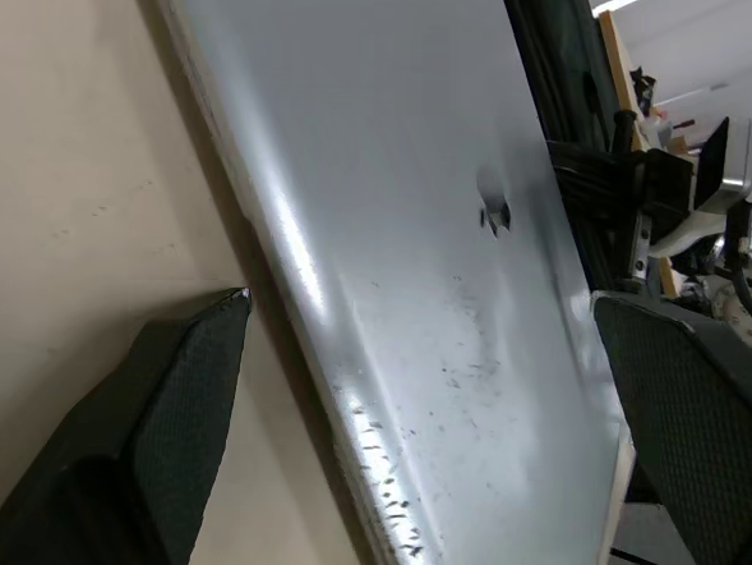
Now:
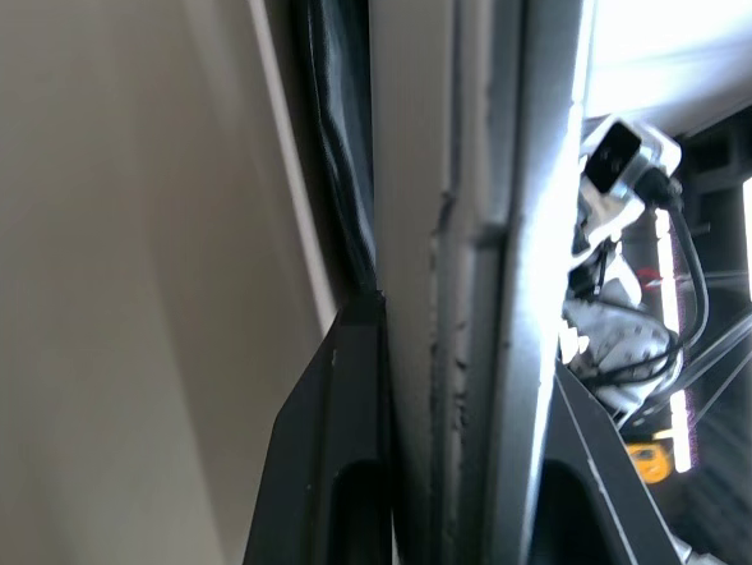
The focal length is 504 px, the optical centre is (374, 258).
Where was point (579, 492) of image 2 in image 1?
on the gripper
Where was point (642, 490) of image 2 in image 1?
on the gripper
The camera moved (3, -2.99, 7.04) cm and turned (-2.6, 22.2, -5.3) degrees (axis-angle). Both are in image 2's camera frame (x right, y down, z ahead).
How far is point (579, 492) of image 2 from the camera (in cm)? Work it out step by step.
Same point in image 1: it moves with the camera, so can't triangulate
Depth ≈ 6.0 cm
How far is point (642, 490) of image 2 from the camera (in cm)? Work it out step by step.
Same point in image 1: it moves with the camera, so can't triangulate
Depth ≈ 6.2 cm
